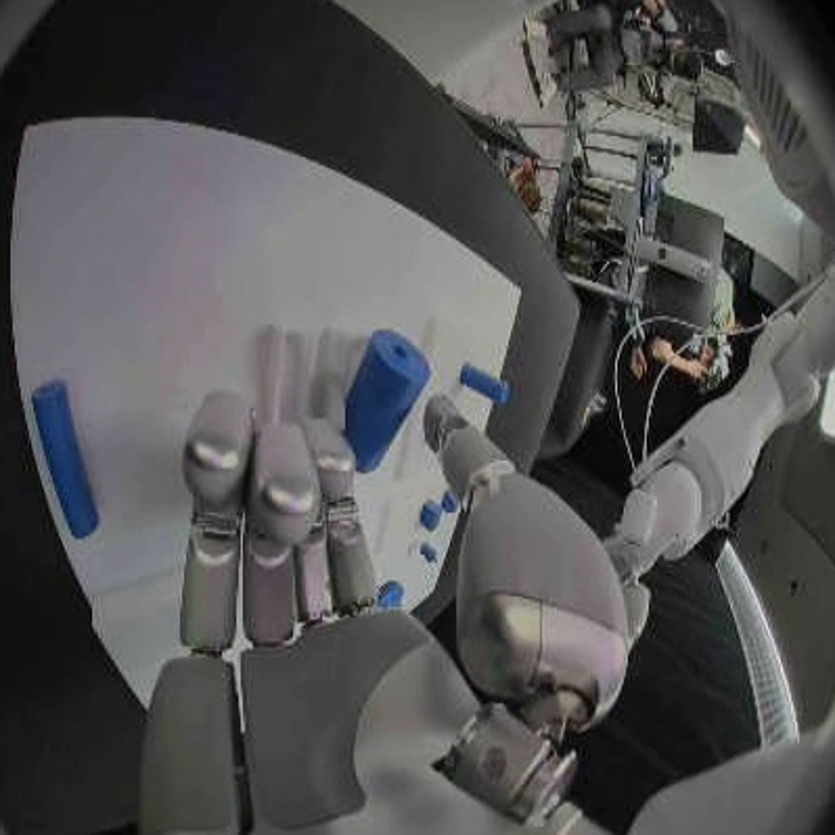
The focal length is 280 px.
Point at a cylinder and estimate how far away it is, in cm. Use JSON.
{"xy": [386, 394], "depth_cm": 13.6}
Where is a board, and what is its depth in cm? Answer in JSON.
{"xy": [181, 243], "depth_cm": 8.1}
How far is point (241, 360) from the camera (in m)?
0.12
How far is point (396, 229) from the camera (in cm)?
14.5
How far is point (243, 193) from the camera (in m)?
0.09
